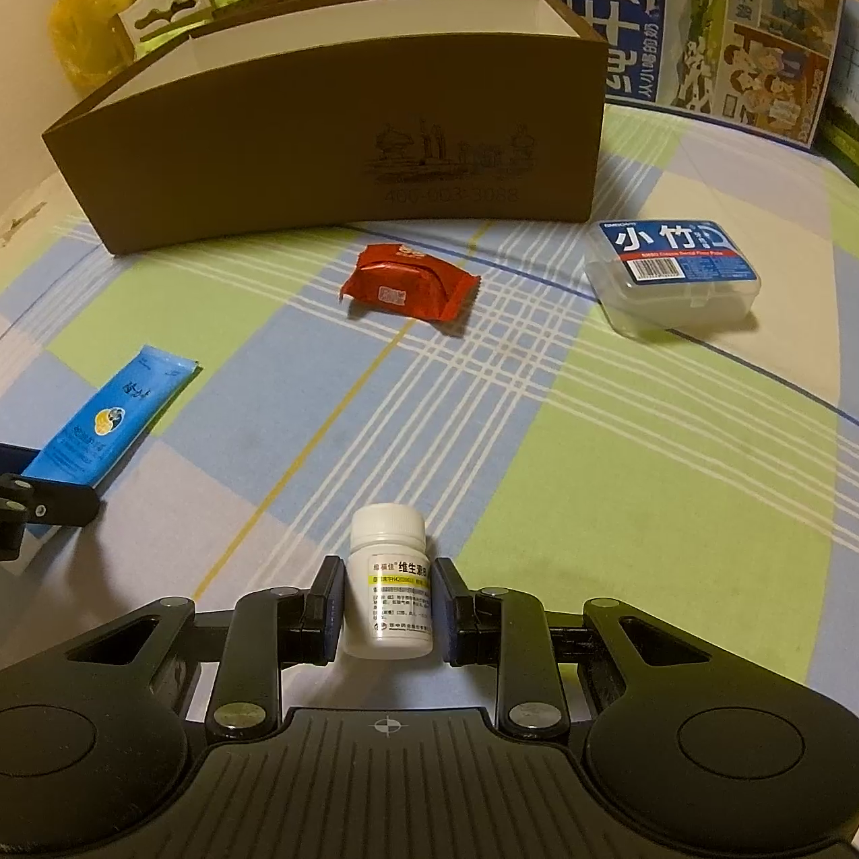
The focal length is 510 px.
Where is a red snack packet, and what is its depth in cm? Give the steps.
Location: (407, 283)
Edge pixels: (355, 265), (467, 307)
Span in pixels = √((467 − 355)² + (307 − 265)²) = 120 px
Real span ≈ 5.9 cm
Depth = focal length × real span / span in pixels = 510 × 5.9 / 120 = 25.1 cm
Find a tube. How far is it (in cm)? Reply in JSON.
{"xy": [118, 414], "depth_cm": 22.7}
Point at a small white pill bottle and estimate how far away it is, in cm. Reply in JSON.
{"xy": [388, 589], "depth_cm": 12.9}
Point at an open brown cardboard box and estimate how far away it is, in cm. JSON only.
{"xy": [320, 139], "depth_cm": 24.0}
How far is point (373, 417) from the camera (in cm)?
21.6
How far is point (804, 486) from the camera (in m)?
0.167
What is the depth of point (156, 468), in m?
0.217
